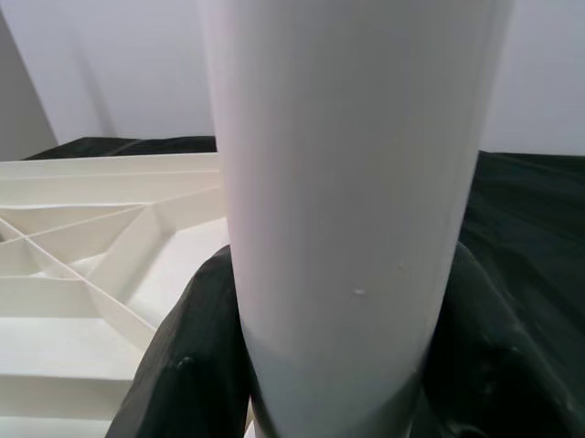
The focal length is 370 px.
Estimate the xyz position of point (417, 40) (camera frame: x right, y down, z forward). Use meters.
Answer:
(0.015, -0.021, 0.043)

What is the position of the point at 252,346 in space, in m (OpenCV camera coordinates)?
(-0.007, 0.022, 0.061)

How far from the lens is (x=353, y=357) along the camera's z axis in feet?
0.182

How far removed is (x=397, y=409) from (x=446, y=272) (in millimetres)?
26

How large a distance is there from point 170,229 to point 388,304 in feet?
0.956

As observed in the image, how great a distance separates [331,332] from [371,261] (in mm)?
12

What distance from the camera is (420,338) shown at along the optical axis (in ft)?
0.191

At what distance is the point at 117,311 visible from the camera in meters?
0.209

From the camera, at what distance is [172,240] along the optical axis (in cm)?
30.8

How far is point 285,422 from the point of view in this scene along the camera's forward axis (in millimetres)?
64

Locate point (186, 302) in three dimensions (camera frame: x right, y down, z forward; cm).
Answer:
(-1.8, 1.5, 6.4)

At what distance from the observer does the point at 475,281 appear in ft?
0.208

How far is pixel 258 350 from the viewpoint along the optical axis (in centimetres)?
6.1

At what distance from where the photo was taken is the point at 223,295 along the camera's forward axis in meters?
0.064

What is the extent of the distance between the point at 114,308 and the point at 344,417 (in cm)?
18.7

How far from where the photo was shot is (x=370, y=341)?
0.055 metres

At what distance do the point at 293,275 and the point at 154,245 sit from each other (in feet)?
0.895
